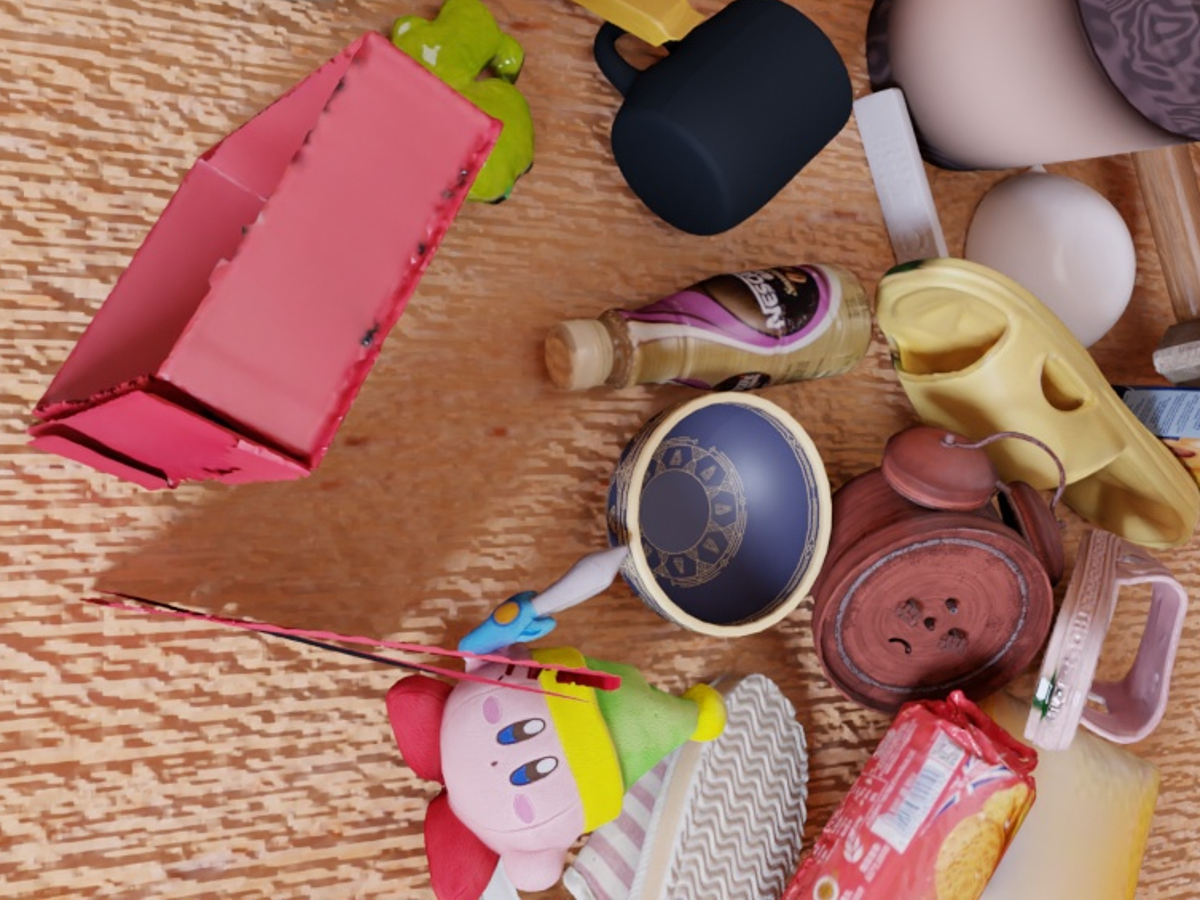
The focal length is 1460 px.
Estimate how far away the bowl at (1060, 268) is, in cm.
86.0
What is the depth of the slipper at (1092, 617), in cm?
75.5
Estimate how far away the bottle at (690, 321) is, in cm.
71.4
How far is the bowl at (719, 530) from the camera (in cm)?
70.0
